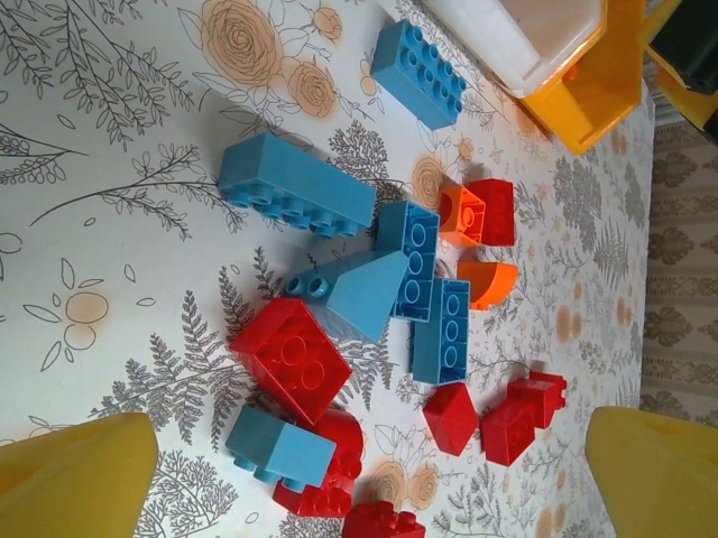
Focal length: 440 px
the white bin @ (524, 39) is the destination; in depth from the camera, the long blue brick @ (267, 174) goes farther
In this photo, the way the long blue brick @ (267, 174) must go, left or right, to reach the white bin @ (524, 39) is right.
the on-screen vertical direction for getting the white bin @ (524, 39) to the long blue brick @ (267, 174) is down
